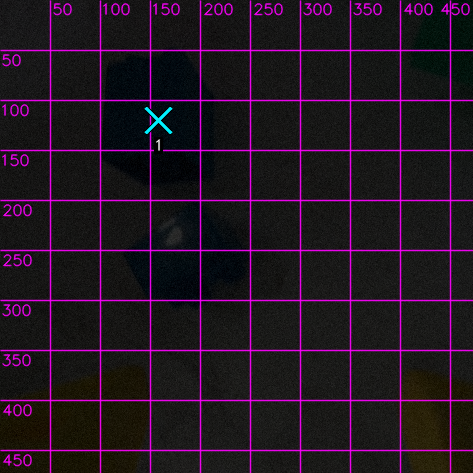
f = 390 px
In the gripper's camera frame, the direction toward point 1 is up.
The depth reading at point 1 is 13.7cm.
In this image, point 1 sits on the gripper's left.
